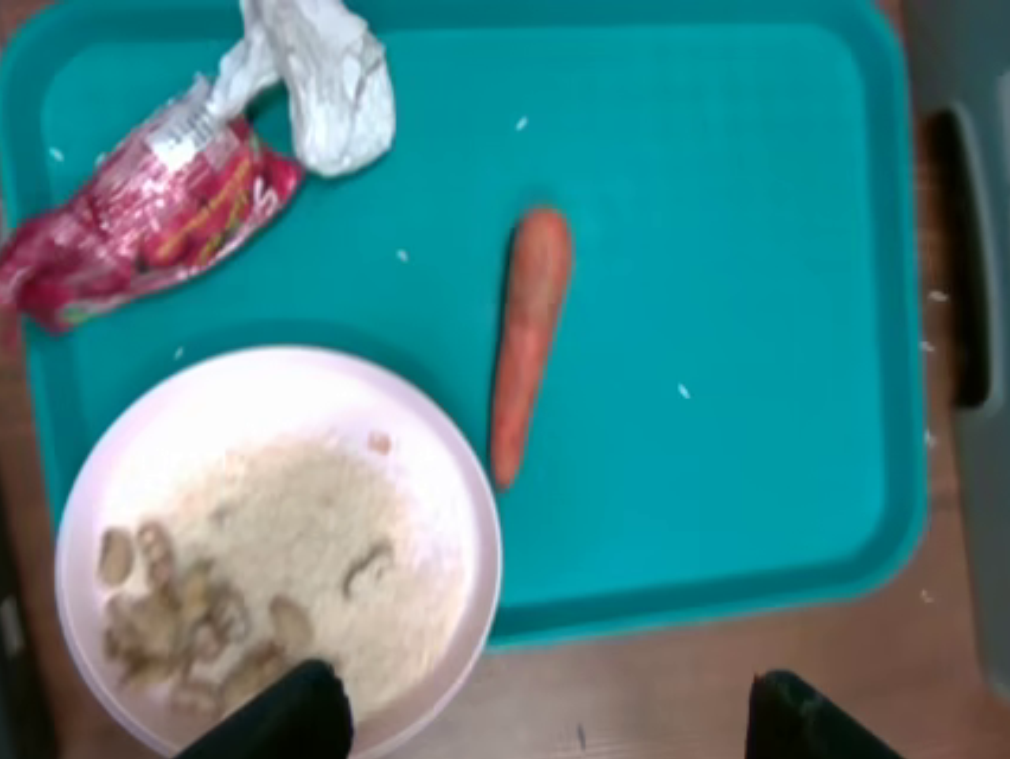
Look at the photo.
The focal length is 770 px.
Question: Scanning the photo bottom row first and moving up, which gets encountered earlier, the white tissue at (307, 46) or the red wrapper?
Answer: The red wrapper.

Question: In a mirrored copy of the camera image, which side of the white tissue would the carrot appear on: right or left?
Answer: Left.

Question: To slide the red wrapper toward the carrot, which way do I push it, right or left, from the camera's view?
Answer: Right.

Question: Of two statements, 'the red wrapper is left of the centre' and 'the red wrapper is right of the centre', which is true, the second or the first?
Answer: The first.

